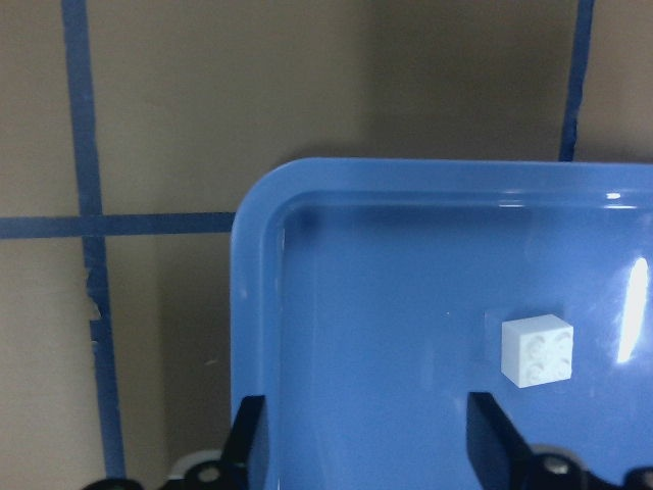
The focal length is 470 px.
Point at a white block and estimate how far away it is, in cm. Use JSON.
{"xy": [538, 342], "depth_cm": 25.4}
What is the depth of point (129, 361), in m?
0.236
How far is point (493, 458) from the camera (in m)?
0.127
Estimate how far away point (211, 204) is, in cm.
22.6
